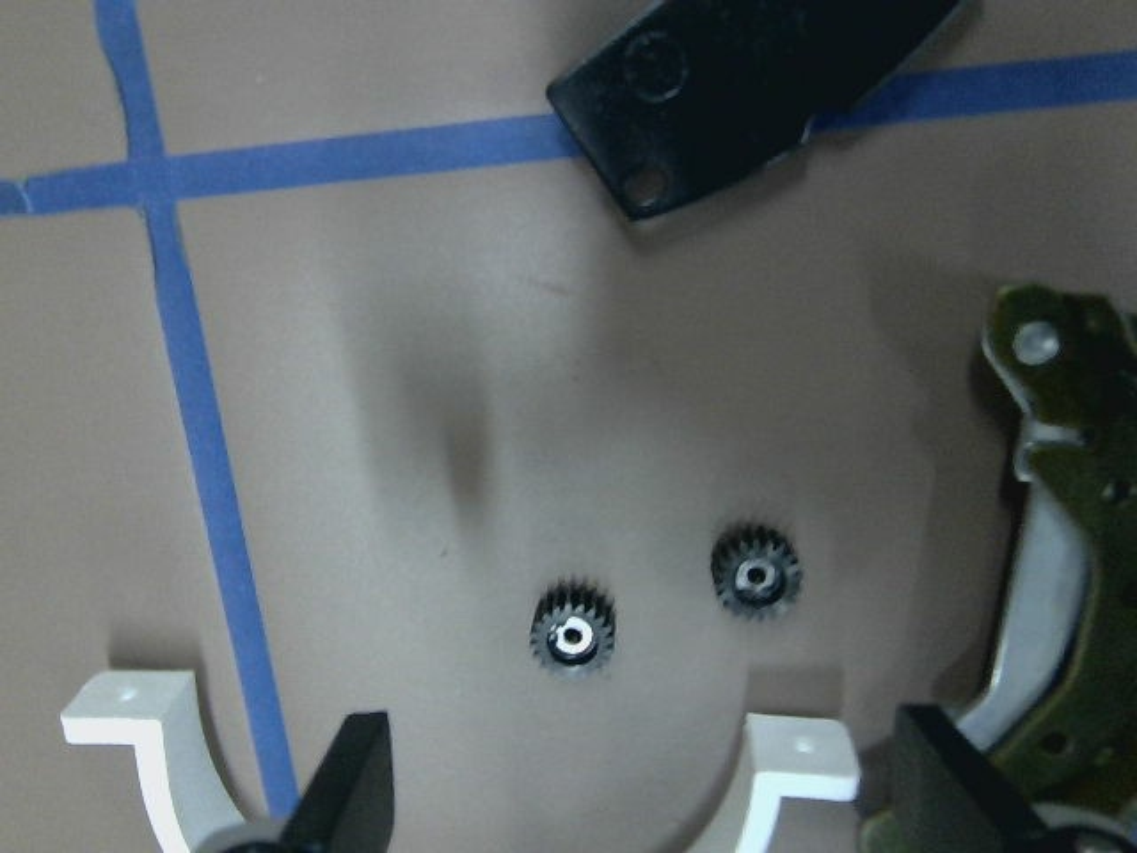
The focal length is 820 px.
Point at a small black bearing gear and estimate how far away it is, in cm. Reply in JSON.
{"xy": [755, 569], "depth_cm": 20.9}
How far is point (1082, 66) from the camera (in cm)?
17.2
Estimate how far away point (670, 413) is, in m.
0.20
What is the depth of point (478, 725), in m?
0.23
